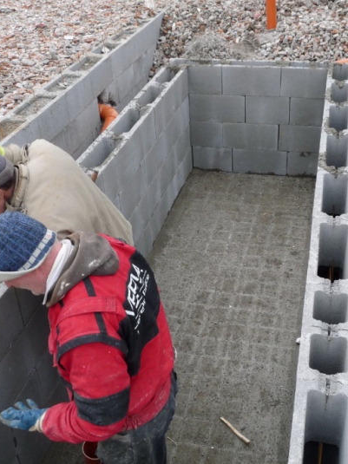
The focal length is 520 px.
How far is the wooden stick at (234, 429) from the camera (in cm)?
414.5
